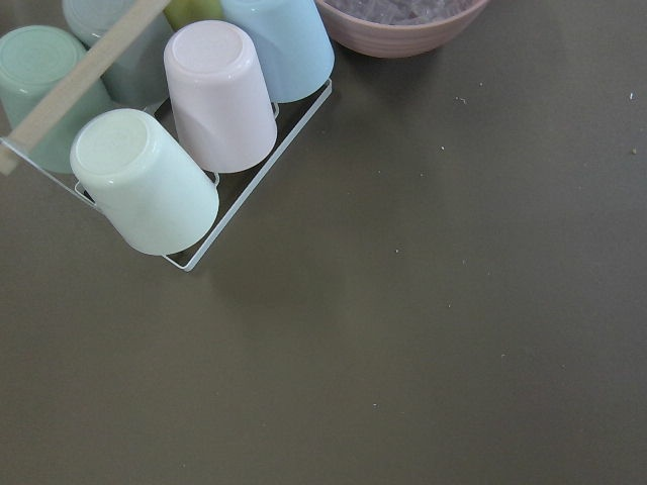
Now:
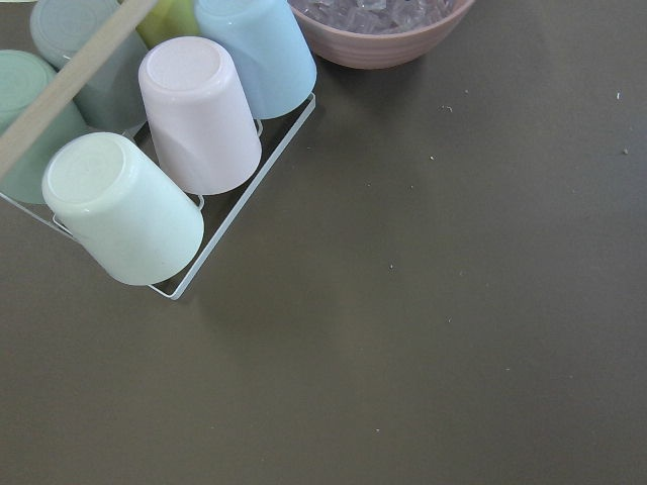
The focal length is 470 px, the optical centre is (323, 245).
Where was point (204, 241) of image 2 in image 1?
[218, 217]
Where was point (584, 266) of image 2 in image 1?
[584, 261]
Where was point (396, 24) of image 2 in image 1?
[415, 15]
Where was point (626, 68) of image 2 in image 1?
[641, 68]
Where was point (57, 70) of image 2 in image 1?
[87, 47]
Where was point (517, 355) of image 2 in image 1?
[511, 343]
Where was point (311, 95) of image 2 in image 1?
[328, 81]
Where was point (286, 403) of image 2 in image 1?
[288, 375]
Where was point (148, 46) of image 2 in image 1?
[173, 28]
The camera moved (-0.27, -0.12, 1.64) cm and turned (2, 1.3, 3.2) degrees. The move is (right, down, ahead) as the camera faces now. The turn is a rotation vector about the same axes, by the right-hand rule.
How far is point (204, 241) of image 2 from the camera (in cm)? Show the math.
Match in image 1: (218, 217)
Lens distortion: small
With the camera's turn undone = (218, 217) rotated by (-2, -1.3, -3.2) degrees = (206, 240)
Shift in x = 206 - 204 = 2 px, too small to triangulate
Depth ~ 41.5 cm
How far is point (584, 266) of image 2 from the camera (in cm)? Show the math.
Match in image 1: (584, 261)
Lens distortion: small
With the camera's turn undone = (584, 261) rotated by (-2, -1.3, -3.2) degrees = (571, 263)
Shift in x = 571 - 584 = -13 px
Pixels from centre = 571 - 323 = 248 px
Depth = (focal length * move right - pixels from centre * move ahead) / shift = (470 * (-0.27) - 248 * 1.64) / (-13) = (-126.9 - 406.72) / (-13) = -533.62 / (-13) = 41.0 cm
